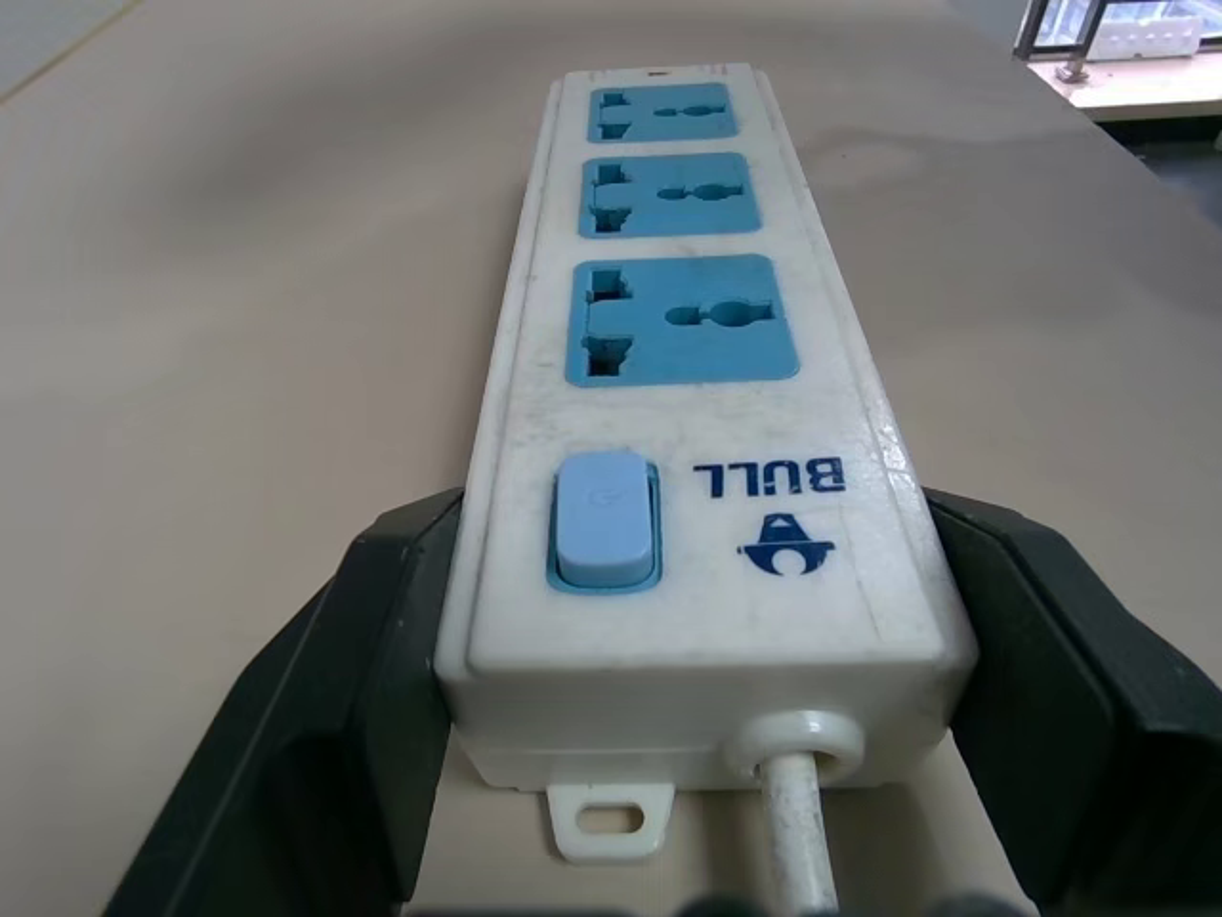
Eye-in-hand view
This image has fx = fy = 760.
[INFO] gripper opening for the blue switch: 0.012 metres
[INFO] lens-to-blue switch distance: 0.082 metres
